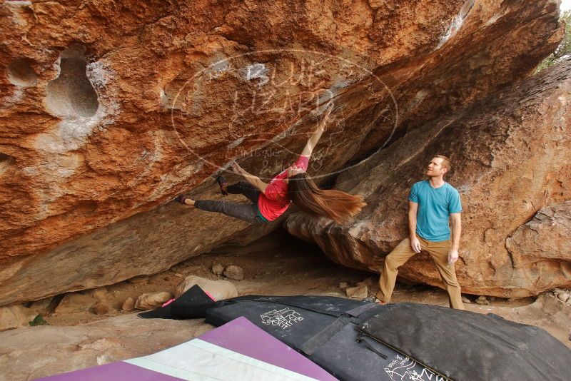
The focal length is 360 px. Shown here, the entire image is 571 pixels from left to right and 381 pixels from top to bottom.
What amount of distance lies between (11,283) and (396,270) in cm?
389

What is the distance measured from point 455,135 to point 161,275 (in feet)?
14.7

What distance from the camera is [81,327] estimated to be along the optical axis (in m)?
3.06

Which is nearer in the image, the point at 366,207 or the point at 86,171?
the point at 86,171

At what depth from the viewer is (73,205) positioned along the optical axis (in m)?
2.80

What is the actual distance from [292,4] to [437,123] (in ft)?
10.4

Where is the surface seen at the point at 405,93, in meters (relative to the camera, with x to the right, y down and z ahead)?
(1.50, -1.22, 4.48)

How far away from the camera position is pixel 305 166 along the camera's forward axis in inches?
123

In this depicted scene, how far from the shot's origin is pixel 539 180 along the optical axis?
377cm

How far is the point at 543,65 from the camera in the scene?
6.75 m

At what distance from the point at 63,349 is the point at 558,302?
477 centimetres

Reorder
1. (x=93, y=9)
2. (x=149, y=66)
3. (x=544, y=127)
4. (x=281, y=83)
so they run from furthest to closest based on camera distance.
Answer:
(x=544, y=127) → (x=281, y=83) → (x=149, y=66) → (x=93, y=9)

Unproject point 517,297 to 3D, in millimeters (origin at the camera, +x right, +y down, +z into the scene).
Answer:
(2700, 1248, 4172)

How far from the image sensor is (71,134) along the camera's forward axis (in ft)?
7.77

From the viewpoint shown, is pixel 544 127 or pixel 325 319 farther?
pixel 544 127

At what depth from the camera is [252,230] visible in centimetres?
598

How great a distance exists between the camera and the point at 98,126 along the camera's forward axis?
2410 millimetres

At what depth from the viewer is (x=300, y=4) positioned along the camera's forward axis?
232 cm

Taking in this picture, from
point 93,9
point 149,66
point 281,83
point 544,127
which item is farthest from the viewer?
point 544,127

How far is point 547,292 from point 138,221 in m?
4.72

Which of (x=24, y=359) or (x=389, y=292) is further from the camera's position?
(x=389, y=292)

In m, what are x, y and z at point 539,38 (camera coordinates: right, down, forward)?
(3.03, -1.82, 4.29)

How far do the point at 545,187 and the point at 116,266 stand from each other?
5.00 m
